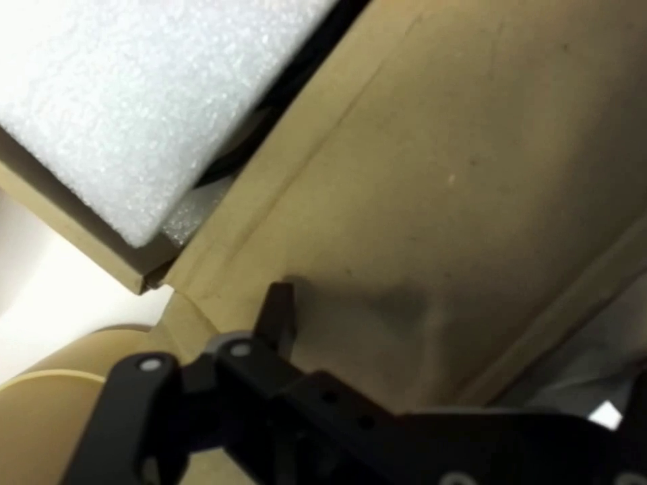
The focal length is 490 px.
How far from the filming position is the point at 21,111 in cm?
15.0

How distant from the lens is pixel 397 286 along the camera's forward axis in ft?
0.46

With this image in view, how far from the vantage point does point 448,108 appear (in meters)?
0.13

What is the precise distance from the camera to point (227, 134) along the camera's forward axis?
14.6cm

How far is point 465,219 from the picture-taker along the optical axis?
0.427ft

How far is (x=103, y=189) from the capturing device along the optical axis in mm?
153

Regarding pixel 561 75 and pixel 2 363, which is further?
pixel 2 363

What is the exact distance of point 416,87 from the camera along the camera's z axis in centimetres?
12.8

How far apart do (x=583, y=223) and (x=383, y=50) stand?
2.62 inches

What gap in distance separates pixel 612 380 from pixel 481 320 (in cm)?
3.3

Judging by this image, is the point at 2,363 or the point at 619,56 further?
the point at 2,363

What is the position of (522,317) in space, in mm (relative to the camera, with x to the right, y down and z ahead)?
(52, 20, 127)

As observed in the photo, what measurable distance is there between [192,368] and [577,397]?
3.68 inches

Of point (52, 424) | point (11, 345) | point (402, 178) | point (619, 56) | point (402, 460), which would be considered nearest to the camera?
point (402, 460)

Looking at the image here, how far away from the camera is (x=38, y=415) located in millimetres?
161

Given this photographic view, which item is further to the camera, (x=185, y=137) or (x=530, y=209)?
(x=185, y=137)

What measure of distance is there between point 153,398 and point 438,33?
4.21 inches

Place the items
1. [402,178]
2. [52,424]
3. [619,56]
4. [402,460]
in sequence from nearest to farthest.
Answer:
1. [402,460]
2. [619,56]
3. [402,178]
4. [52,424]

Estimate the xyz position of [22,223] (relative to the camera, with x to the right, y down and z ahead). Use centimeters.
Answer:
(-13.1, -0.8, 21.9)

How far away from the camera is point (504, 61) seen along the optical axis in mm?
120

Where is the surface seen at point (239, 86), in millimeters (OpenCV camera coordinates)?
(-24, -44, 141)

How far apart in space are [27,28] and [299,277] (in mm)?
107
